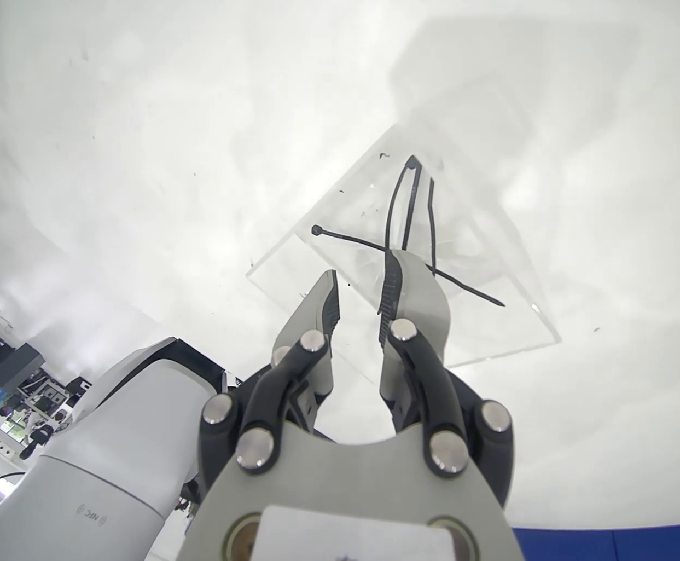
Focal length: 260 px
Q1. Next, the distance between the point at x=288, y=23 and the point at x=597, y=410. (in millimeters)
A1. Approximately 261 mm

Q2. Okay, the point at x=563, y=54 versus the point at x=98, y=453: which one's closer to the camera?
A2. The point at x=563, y=54

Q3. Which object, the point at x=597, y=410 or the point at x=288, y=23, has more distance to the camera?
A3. The point at x=597, y=410

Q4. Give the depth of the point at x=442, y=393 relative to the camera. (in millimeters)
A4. Approximately 69 mm

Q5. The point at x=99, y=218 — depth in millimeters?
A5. Approximately 207 mm

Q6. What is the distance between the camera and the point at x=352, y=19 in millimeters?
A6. Approximately 81 mm

